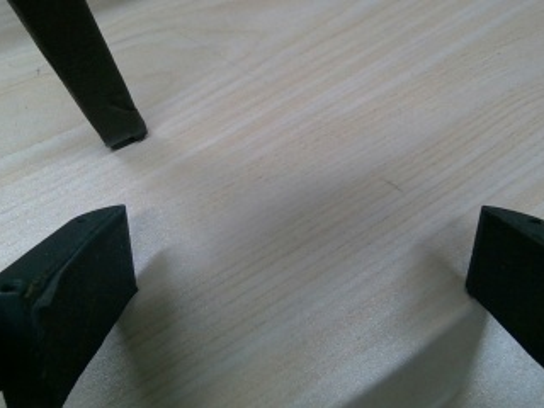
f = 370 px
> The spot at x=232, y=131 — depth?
About 4.7 in.
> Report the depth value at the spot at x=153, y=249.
About 3.9 in.
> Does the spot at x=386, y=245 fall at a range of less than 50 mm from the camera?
No.
